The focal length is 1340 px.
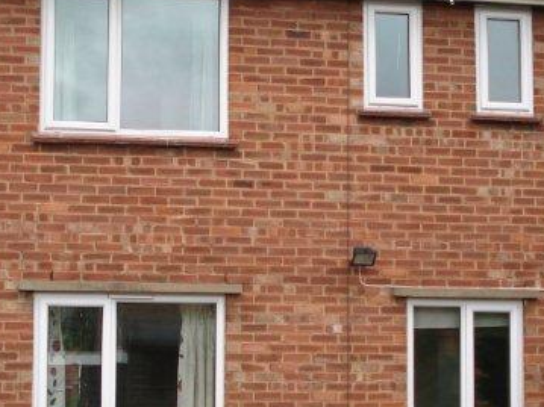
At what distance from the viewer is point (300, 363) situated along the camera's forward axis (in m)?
11.8

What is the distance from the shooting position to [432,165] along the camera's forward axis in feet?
40.2

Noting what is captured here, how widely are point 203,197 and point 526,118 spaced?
10.2ft

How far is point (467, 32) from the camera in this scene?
493 inches

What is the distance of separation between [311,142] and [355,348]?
1879 millimetres

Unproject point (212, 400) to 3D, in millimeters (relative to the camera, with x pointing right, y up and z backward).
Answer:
(-514, -1713, -11628)

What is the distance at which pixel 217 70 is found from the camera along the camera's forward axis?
12062 mm

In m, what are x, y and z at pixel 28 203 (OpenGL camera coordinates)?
(-2.09, 0.00, -11.48)

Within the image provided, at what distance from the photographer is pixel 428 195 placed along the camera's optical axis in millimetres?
12223

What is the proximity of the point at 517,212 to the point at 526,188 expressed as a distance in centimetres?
24

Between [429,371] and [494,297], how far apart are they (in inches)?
35.2

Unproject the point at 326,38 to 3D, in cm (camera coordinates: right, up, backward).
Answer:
(49, 149, -1223)

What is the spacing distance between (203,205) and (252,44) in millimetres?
1522

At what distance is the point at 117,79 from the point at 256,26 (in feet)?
4.46

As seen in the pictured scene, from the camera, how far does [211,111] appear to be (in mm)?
12028

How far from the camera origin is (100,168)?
38.2 feet

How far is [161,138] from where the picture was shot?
11727 millimetres

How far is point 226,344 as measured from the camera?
458 inches
